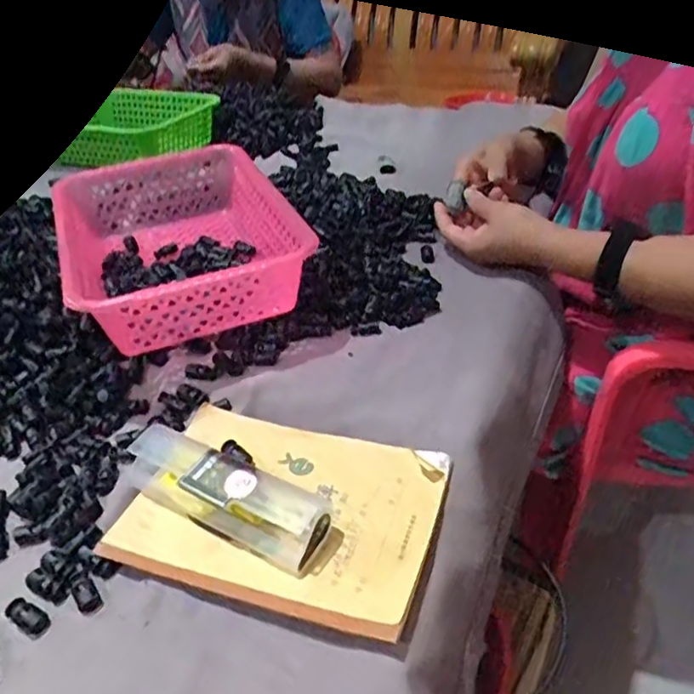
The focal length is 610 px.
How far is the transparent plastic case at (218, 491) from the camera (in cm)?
41.6
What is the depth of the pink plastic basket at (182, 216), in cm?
63.0
